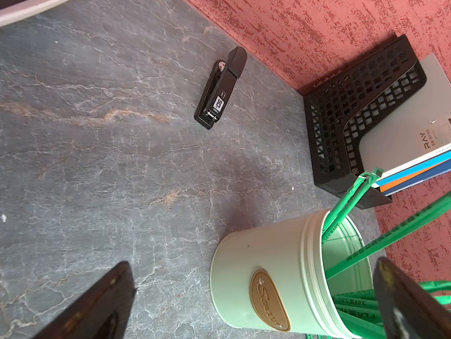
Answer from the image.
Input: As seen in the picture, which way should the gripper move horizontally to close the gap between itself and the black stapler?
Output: left
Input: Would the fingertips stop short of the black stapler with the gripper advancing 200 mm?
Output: yes
